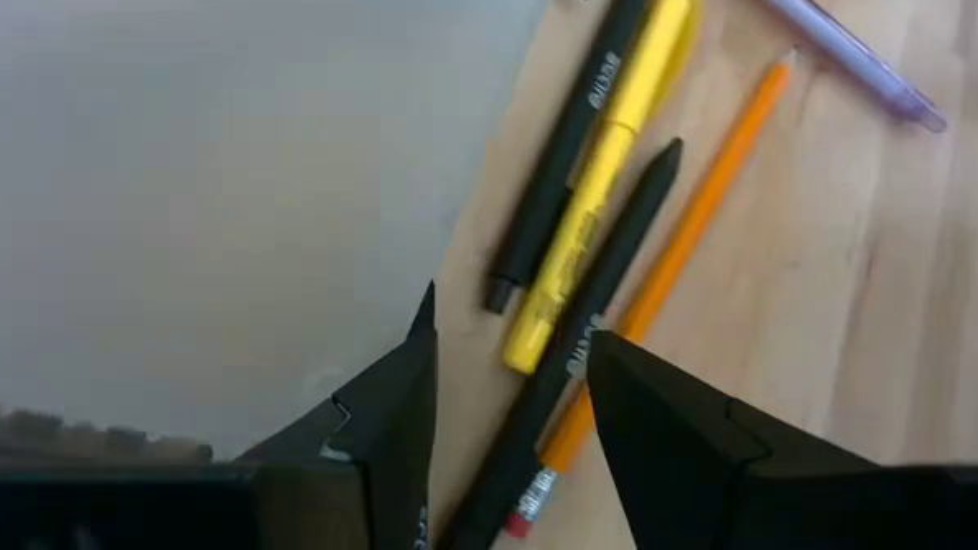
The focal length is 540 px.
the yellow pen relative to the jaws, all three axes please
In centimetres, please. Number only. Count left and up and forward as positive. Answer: (-4, +4, +7)
